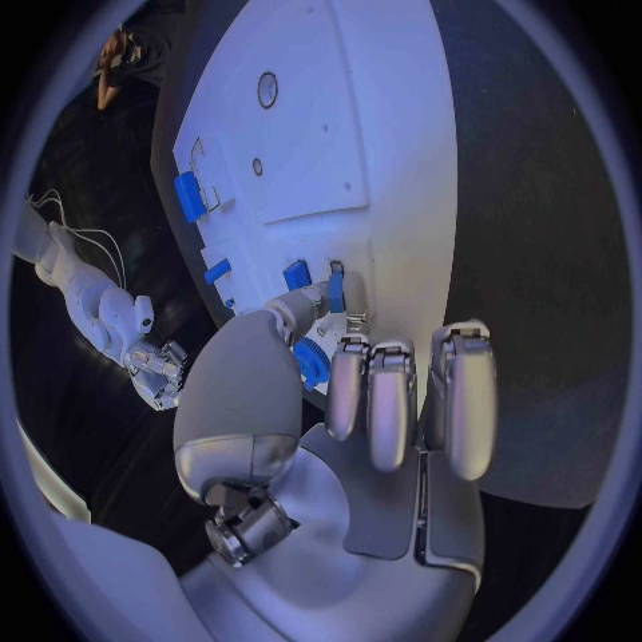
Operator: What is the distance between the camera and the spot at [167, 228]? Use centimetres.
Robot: 66.8 centimetres
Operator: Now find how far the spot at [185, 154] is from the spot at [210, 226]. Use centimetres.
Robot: 10.3 centimetres
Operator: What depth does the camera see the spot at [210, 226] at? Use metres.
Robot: 0.230 metres
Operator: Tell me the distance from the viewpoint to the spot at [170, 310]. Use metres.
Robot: 0.804 metres
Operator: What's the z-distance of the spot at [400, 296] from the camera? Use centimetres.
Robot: 11.6 centimetres
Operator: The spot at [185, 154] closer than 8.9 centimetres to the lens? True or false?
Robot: false
